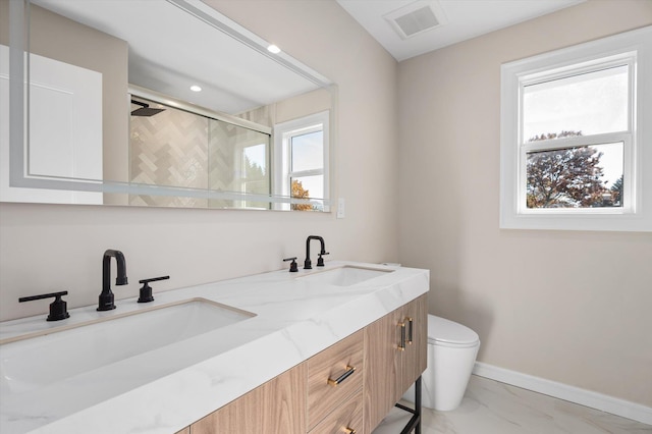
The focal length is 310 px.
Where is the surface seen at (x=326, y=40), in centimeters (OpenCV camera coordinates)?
(0, -105, 185)

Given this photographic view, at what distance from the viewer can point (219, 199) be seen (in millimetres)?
1237

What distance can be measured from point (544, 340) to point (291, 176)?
6.50 feet

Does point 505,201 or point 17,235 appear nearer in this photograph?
point 17,235

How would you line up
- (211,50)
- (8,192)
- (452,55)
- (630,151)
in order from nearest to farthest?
(8,192) < (211,50) < (630,151) < (452,55)

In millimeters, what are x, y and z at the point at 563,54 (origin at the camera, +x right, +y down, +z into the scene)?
(1541, -1053, 2006)

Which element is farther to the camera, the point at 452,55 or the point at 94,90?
the point at 452,55

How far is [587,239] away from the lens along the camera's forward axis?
1.93m

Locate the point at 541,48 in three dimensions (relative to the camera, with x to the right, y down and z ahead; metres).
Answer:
(1.44, -1.13, 2.07)

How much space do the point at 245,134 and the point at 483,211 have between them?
1.80m

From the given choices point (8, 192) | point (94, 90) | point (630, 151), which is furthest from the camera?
point (630, 151)

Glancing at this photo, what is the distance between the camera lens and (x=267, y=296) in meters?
0.99

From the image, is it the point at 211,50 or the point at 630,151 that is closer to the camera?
the point at 211,50

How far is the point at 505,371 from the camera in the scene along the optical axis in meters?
2.17

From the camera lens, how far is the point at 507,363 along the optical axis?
2172mm

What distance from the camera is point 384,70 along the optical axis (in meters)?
2.47

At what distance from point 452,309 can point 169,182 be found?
2186 millimetres

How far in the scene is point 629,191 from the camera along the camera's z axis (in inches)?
72.8

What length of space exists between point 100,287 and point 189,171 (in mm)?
463

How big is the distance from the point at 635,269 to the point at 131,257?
2.56 meters

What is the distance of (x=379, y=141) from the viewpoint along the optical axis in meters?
2.39

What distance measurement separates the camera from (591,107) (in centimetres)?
200

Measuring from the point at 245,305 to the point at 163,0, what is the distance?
1046mm
